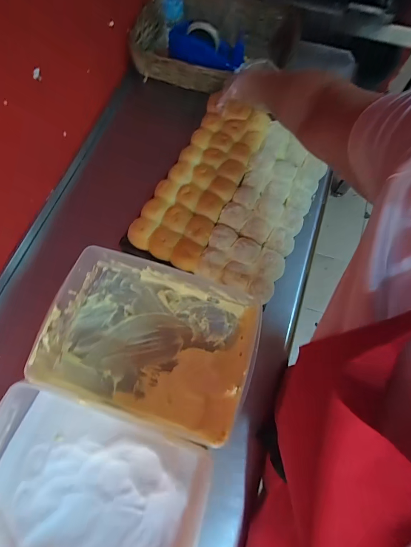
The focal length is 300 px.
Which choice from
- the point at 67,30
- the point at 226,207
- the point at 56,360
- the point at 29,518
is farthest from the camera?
the point at 67,30

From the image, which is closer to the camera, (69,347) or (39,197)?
(69,347)

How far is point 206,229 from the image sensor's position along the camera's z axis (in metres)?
0.607

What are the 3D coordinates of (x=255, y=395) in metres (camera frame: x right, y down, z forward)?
(0.096, 0.232, 0.568)

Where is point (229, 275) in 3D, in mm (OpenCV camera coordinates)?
(46, 4, 557)

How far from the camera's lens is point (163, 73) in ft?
2.591

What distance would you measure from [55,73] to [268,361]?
74.8cm

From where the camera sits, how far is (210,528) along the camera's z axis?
0.466 meters

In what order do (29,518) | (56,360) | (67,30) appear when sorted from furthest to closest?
1. (67,30)
2. (56,360)
3. (29,518)

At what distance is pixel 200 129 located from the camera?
680 mm

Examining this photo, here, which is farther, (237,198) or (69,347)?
(237,198)

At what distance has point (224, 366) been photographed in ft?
1.748

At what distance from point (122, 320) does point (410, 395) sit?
489 millimetres

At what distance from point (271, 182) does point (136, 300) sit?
0.377m

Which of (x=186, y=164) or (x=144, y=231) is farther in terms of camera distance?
(x=186, y=164)

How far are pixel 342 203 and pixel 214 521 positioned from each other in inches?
34.88

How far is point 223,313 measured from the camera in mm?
593

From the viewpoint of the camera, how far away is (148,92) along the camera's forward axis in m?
0.871

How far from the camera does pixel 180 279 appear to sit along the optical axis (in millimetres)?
547

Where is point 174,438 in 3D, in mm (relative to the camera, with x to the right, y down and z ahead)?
(-47, 251, 452)

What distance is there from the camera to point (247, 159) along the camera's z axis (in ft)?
2.136

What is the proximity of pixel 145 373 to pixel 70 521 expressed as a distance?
23.2 centimetres

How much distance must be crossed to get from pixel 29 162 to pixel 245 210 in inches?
21.76
